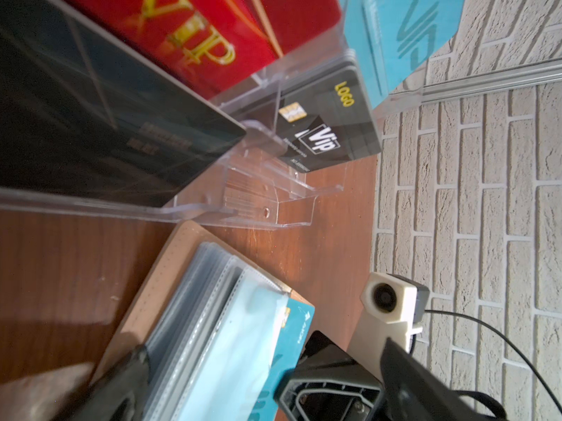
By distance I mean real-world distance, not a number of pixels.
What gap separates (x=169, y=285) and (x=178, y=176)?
0.049 meters

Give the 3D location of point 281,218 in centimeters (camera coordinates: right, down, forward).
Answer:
(0.0, 0.7, 20.4)

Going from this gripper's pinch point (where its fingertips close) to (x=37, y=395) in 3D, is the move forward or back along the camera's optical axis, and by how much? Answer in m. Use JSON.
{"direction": "back", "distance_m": 0.026}

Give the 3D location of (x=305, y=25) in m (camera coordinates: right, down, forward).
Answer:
(0.006, -0.047, 0.066)

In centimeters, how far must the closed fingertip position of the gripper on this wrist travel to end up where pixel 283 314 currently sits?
3.5

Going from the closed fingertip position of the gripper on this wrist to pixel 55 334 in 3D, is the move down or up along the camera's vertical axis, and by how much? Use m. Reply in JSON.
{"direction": "up", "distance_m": 0.017}

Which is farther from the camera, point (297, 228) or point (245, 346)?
point (297, 228)

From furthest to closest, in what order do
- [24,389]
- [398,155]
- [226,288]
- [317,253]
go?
[398,155]
[317,253]
[226,288]
[24,389]

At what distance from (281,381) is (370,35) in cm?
17.3

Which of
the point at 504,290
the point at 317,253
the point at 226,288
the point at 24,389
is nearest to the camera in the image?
the point at 24,389

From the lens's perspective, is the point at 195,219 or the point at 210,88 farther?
the point at 195,219

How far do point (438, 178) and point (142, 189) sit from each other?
0.769 m

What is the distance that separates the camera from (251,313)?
0.115 meters

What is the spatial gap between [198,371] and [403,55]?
0.178 m

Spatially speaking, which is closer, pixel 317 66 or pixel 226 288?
pixel 317 66

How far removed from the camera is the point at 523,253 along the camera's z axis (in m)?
0.579

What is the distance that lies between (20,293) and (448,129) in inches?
33.42

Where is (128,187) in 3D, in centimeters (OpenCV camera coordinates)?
(-4.9, -0.7, 7.3)

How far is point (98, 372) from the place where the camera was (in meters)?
0.081

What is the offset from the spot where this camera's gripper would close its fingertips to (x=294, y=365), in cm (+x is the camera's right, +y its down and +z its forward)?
(1.5, 3.5, 5.1)

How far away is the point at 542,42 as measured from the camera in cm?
55.1

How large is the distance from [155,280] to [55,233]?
0.125 ft

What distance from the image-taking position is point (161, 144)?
0.210 feet

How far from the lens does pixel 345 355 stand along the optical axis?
0.186m

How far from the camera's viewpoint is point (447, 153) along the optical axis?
2.224 ft

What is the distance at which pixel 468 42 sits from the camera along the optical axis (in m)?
0.558

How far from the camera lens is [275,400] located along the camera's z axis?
0.134 m
